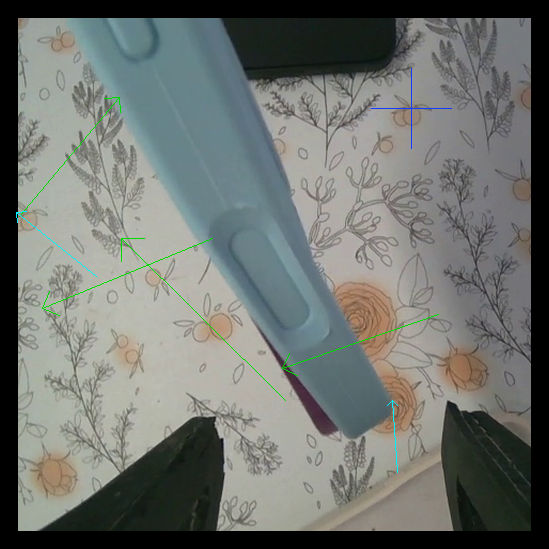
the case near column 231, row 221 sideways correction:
left by 14 millimetres
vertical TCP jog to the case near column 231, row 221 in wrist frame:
up by 54 millimetres
